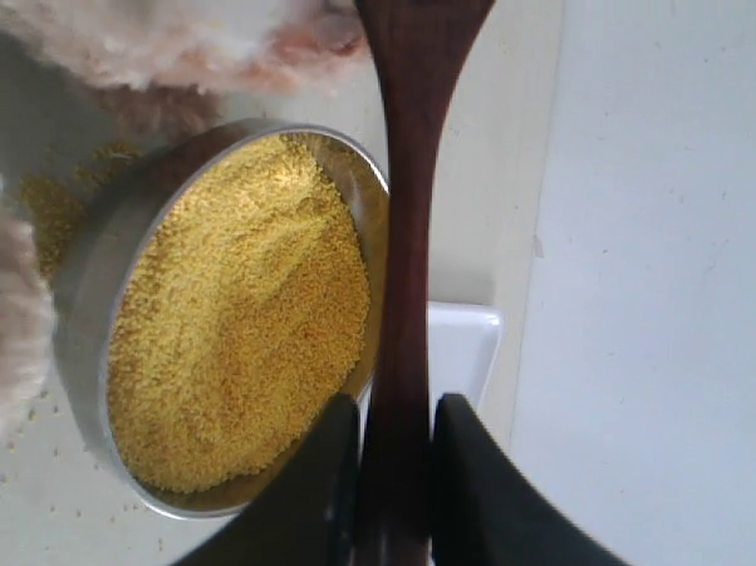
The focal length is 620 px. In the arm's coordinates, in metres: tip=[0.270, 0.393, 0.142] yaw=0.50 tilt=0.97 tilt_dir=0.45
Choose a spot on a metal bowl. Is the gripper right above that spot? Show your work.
Metal bowl: pixel (127, 212)
Going straight down, the gripper lands at: (113, 312)
Error right in the image ≈ 0.013 m
Error up in the image ≈ 0.024 m
Image right, in the arm's axes = (cos(yaw), sin(yaw)) = (cos(0.50), sin(0.50)) = (0.878, 0.479)
Image up, in the arm's axes = (-sin(yaw), cos(yaw)) = (-0.479, 0.878)
Move = error right · image right + error up · image up = 0.013 · (0.878, 0.479) + 0.024 · (-0.479, 0.878) = (0.000, 0.027) m
Target = tip + move = (0.270, 0.393) + (0.000, 0.027) = (0.270, 0.420) m
Length of the move = √(0.000² + 0.027²) = 0.027 m
Lined up (within 0.02 m)? 0.027 ≥ 0.02, so no
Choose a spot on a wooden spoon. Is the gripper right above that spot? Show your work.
Wooden spoon: pixel (420, 38)
Going straight down, the gripper lands at: (113, 312)
Error right in the image ≈ 0.013 m
Error up in the image ≈ 0.072 m
Image right, in the arm's axes = (cos(yaw), sin(yaw)) = (cos(0.50), sin(0.50)) = (0.878, 0.479)
Image up, in the arm's axes = (-sin(yaw), cos(yaw)) = (-0.479, 0.878)
Move = error right · image right + error up · image up = 0.013 · (0.878, 0.479) + 0.072 · (-0.479, 0.878) = (-0.023, 0.069) m
Target = tip + move = (0.270, 0.393) + (-0.023, 0.069) = (0.247, 0.462) m
Length of the move = √((-0.023)² + 0.069²) = 0.073 m
Lined up (within 0.02 m)? 0.073 ≥ 0.02, so no
